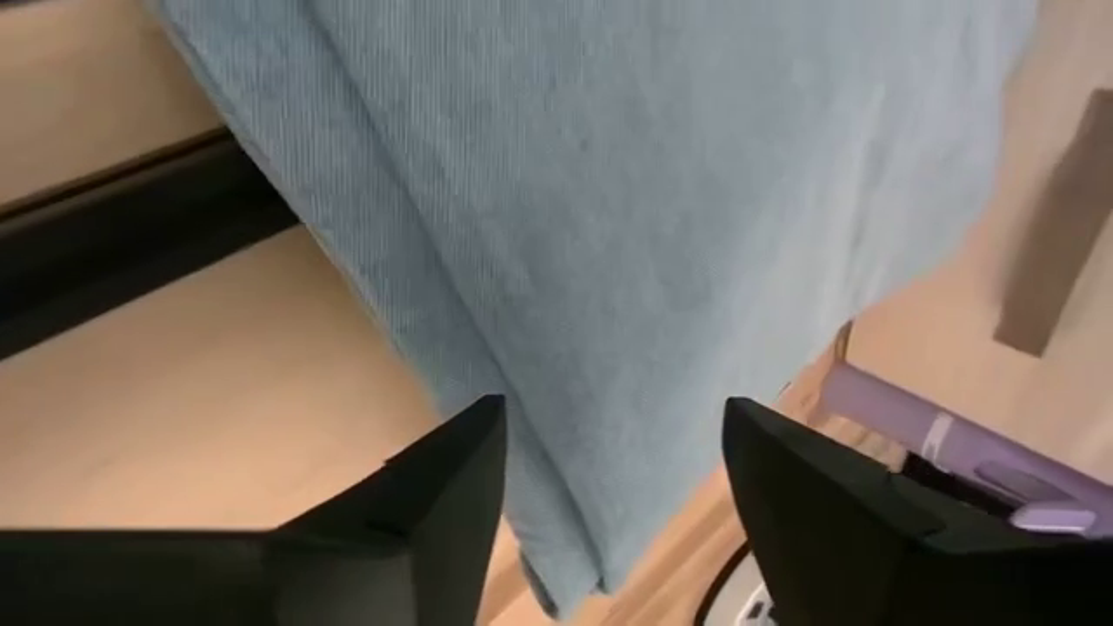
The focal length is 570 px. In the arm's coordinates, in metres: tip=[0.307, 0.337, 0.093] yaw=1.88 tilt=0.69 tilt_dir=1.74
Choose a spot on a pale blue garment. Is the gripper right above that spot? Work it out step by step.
Pale blue garment: pixel (616, 188)
Spot straight below the gripper: (552, 377)
Offset right in the picture ~ 0.019 m
Offset up in the picture ~ 0.039 m
Picture right, in the arm's axes = (cos(yaw), sin(yaw)) = (cos(1.88), sin(1.88)) = (-0.304, 0.953)
Picture up, in the arm's axes = (-sin(yaw), cos(yaw)) = (-0.953, -0.304)
Move = offset right * picture right + offset up * picture up = 0.019 * (-0.304, 0.953) + 0.039 * (-0.953, -0.304) = (-0.043, 0.006) m
Goal = tip + move = (0.307, 0.337) + (-0.043, 0.006) = (0.264, 0.343) m
Distance to move = sqrt((-0.043)**2 + 0.006**2) = 0.043 m
Lined up (within 0.02 m)? 0.043 >= 0.02, so no
